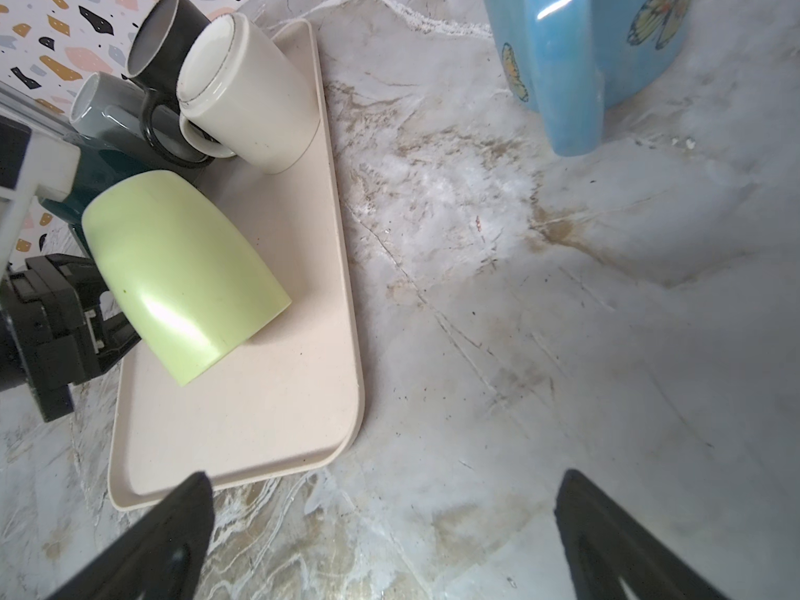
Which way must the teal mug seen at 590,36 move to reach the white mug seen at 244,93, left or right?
Left.
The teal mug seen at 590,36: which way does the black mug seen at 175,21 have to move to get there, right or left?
Right.
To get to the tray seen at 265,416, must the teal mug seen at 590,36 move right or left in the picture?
Left.
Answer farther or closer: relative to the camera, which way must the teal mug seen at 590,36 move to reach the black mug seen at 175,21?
Farther.
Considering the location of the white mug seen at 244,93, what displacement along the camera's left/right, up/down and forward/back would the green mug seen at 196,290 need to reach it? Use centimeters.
Right: 0.5cm / up: 12.9cm / forward: 5.4cm.
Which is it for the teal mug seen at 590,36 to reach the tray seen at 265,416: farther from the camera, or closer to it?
Farther.
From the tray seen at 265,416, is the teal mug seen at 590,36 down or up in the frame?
Up.
